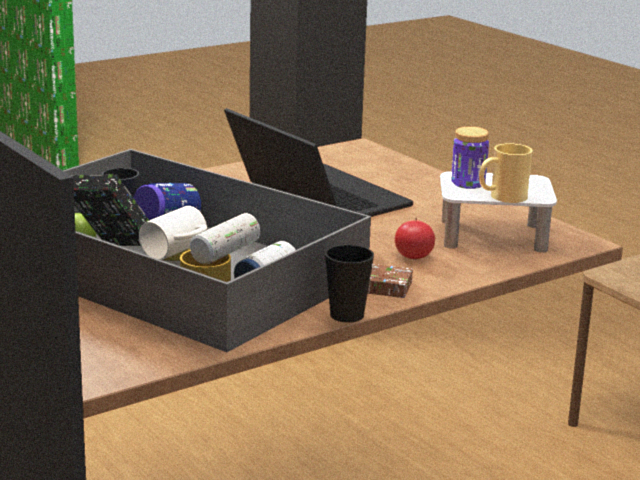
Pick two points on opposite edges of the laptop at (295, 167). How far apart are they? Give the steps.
Real size ≈ 37.6 cm
Edge pixels: (236, 144), (398, 209)
Apparent size = √((398 - 236)² + (209 - 144)²) = 175 px
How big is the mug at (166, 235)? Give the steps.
Real size ≈ 12.3 cm
Edge pixels: (141, 246), (204, 220)
Apparent size = √((204 - 141)² + (246 - 220)²) = 68 px
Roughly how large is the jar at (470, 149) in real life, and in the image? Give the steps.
Real size ≈ 11.9 cm
Edge pixels: (468, 188), (472, 127)
Apparent size = √((472 - 468)² + (188 - 127)²) = 61 px
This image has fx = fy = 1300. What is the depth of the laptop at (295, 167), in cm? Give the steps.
Depth = focal length × real size / apparent size = 1300 × 37.6 / 175 = 279.3 cm
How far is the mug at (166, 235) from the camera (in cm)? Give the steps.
Depth = focal length × real size / apparent size = 1300 × 12.3 / 68 = 235.1 cm
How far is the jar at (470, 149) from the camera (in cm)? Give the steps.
Depth = focal length × real size / apparent size = 1300 × 11.9 / 61 = 253.6 cm
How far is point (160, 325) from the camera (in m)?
2.171
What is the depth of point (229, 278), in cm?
225.4
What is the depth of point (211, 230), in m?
2.229
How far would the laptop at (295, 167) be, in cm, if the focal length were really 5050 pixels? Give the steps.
Depth = focal length × real size / apparent size = 5050 × 37.6 / 175 = 1085.0 cm
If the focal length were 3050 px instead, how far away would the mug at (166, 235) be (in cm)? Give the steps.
Depth = focal length × real size / apparent size = 3050 × 12.3 / 68 = 551.7 cm
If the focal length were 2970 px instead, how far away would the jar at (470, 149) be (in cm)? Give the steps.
Depth = focal length × real size / apparent size = 2970 × 11.9 / 61 = 579.4 cm
